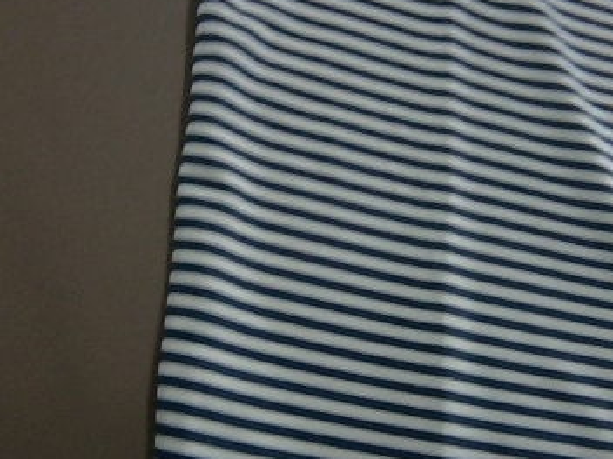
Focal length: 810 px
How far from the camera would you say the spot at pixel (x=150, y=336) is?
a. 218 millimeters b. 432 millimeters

a.

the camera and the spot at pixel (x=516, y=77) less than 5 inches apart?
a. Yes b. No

b.

